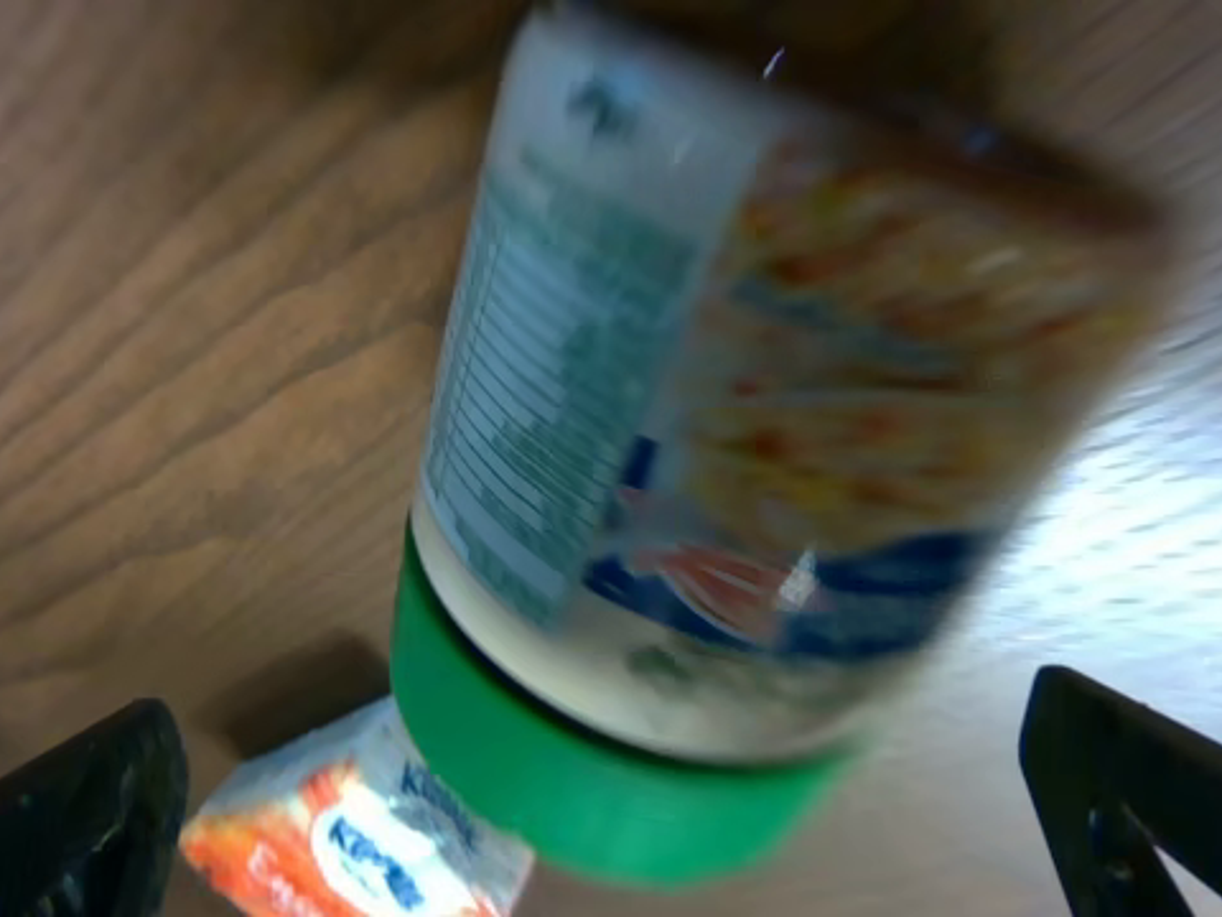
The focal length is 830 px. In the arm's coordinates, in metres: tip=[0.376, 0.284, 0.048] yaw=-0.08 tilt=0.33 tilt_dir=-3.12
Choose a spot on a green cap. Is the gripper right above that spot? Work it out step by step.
Green cap: pixel (630, 816)
Spot straight below the gripper: (584, 758)
Error right in the picture ≈ 0.006 m
Error up in the picture ≈ -0.002 m
Picture right, in the arm's axes = (cos(yaw), sin(yaw)) = (cos(-0.08), sin(-0.08)) = (0.997, -0.080)
Picture up, in the arm's axes = (-sin(yaw), cos(yaw)) = (0.080, 0.997)
Move = error right × picture right + error up × picture up = 0.006 × (0.997, -0.080) + (-0.002) × (0.080, 0.997) = (0.006, -0.002) m
Goal = tip + move = (0.376, 0.284) + (0.006, -0.002) = (0.382, 0.282) m
Length of the move = √(0.006² + (-0.002)²) = 0.006 m
Lined up (within 0.02 m)? 0.006 < 0.02, so yes
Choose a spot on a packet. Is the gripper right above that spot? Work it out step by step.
Packet: pixel (329, 836)
Spot straight below the gripper: (584, 758)
Error right in the picture ≈ -0.072 m
Error up in the picture ≈ -0.083 m
Picture right, in the arm's axes = (cos(yaw), sin(yaw)) = (cos(-0.08), sin(-0.08)) = (0.997, -0.080)
Picture up, in the arm's axes = (-sin(yaw), cos(yaw)) = (0.080, 0.997)
Move = error right × picture right + error up × picture up = -0.072 × (0.997, -0.080) + (-0.083) × (0.080, 0.997) = (-0.078, -0.077) m
Goal = tip + move = (0.376, 0.284) + (-0.078, -0.077) = (0.298, 0.207) m
Length of the move = √((-0.078)² + (-0.077)²) = 0.110 m
Lined up (within 0.02 m)? 0.110 ≥ 0.02, so no
